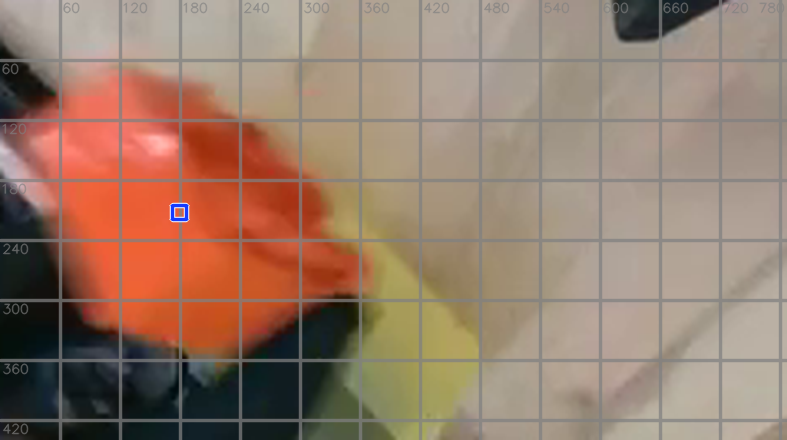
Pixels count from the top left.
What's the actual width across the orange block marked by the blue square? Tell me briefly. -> I'd put it at 35 mm.
